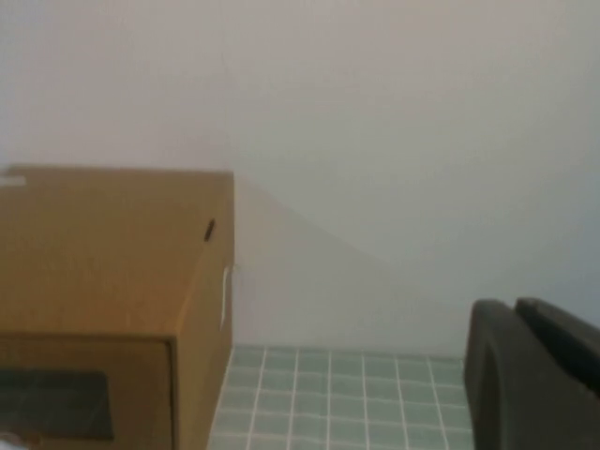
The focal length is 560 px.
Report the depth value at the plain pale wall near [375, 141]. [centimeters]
68.2
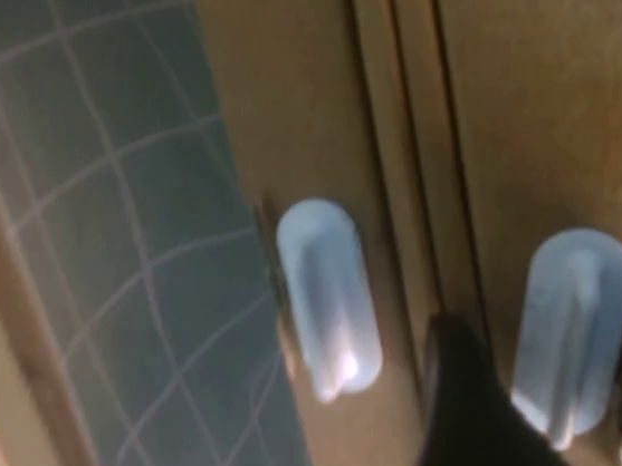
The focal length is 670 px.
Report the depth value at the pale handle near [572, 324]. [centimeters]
10.5
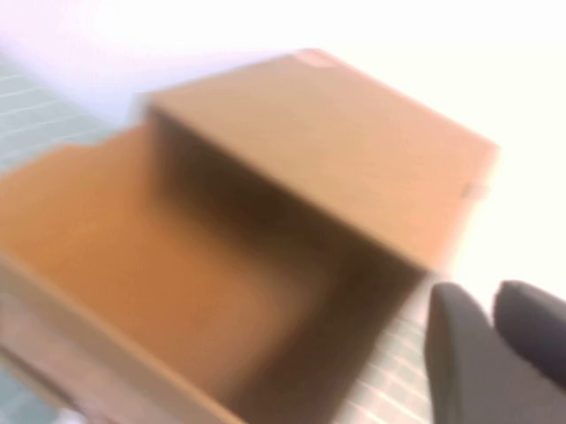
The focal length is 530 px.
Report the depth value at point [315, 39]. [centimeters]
67.1
